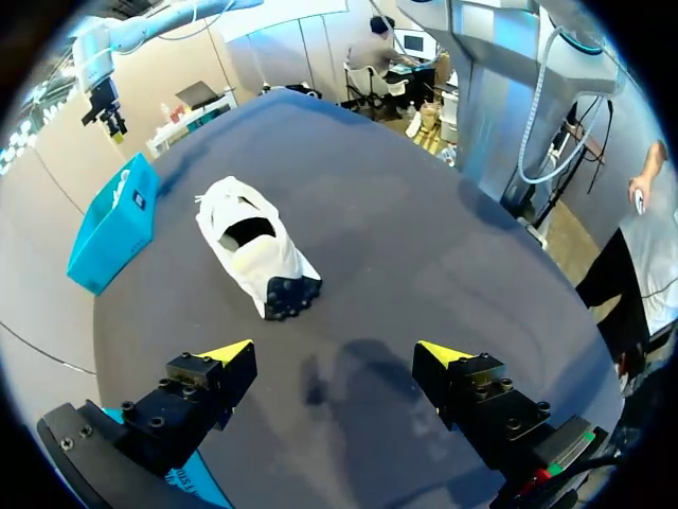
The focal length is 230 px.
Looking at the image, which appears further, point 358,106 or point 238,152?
point 358,106

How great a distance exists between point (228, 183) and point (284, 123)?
40.2cm

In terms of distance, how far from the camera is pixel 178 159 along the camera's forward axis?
61.8cm

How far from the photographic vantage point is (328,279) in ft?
0.986

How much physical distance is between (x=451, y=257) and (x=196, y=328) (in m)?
0.397

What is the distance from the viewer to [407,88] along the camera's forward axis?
1609 millimetres

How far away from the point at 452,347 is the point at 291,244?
8.96 inches

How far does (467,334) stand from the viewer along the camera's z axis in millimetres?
235

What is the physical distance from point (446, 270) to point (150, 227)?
0.654m

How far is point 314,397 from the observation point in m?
0.226

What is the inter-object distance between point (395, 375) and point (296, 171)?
1.330 feet

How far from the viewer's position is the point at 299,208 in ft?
1.229

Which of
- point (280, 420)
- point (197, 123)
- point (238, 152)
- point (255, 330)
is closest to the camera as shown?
point (280, 420)

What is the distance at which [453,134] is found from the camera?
1.562m

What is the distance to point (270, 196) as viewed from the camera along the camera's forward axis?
40.3cm

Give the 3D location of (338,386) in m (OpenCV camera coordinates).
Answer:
(0.002, 0.146, 0.229)

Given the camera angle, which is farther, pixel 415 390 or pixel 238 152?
pixel 238 152

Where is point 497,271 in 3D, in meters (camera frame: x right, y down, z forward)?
(0.235, 0.018, 0.267)

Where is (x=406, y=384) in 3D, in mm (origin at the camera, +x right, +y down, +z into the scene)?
(79, 142, 219)

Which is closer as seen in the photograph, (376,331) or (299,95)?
(376,331)

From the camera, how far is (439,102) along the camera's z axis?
1.668 metres

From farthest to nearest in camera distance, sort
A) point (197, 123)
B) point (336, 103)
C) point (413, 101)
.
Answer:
1. point (336, 103)
2. point (413, 101)
3. point (197, 123)

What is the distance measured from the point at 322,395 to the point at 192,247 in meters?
0.352
